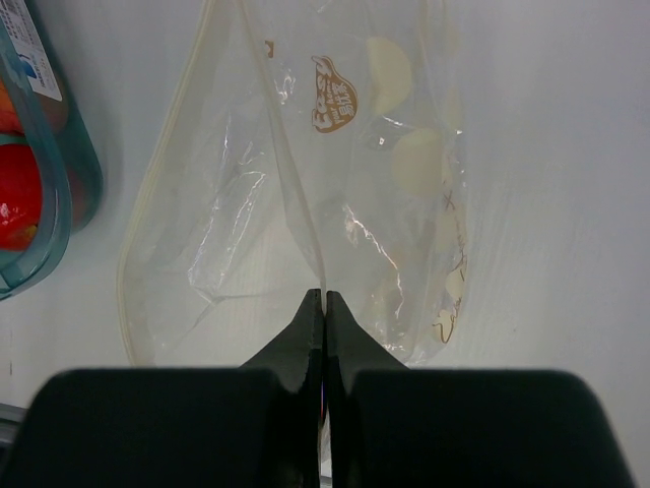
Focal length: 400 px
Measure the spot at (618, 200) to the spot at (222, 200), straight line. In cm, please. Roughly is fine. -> 30 cm.
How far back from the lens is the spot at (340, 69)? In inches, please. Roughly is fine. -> 12 in.
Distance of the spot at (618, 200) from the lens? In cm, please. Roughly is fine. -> 28 cm.
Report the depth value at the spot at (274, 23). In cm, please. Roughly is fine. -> 29 cm.
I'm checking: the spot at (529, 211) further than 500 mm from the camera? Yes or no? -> No.
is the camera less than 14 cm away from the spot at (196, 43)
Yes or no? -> No.
